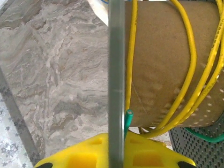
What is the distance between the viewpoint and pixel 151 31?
9.0 cm

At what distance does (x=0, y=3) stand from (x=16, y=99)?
280mm

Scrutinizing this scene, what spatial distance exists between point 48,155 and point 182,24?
51.1 cm

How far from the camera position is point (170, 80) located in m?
0.091

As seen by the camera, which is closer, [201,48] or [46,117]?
[201,48]

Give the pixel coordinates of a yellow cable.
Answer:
(220, 30)

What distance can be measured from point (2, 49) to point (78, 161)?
1.881 ft

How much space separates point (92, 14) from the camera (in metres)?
0.406

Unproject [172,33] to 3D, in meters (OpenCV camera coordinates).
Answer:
(0.030, -0.025, 0.090)

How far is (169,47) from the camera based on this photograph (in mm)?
89

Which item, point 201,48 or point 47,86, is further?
point 47,86

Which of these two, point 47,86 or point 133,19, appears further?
point 47,86

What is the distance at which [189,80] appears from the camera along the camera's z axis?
0.289ft

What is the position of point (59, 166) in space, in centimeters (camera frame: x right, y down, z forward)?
(-1.8, 2.8, 6.4)

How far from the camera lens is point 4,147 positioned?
0.510 m

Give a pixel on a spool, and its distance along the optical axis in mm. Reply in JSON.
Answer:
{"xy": [160, 54], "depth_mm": 89}

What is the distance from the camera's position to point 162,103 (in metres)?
0.095

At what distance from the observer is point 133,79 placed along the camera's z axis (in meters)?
0.090

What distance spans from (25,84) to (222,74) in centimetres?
51.4
